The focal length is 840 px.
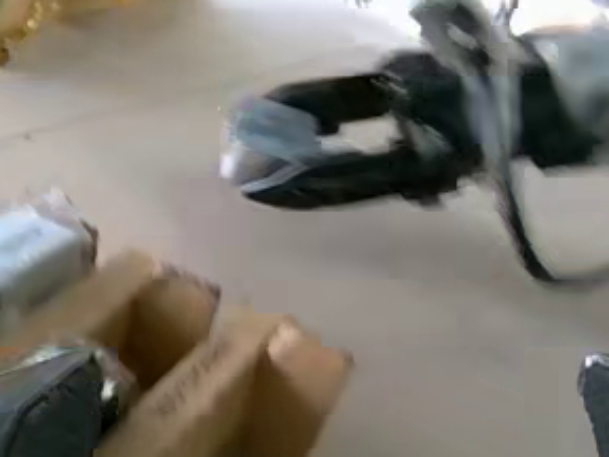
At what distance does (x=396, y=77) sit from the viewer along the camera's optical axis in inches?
15.14

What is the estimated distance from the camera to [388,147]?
378 millimetres

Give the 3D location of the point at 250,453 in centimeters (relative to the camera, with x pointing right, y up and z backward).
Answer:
(-1.7, -7.1, -25.8)

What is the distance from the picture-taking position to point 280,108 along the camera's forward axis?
360 mm

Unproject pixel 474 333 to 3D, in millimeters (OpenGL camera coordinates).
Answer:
(73, -46, -364)

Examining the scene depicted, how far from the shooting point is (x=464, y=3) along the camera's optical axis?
0.35 meters

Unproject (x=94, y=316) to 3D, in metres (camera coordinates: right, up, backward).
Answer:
(-0.060, -0.025, -0.238)

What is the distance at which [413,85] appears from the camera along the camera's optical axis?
37.8 cm

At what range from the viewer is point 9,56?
48.8 centimetres

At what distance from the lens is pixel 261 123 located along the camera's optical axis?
0.35m

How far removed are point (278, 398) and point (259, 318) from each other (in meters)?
0.03

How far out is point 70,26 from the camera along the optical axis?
55.8 cm

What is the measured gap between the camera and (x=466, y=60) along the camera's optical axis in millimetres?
364
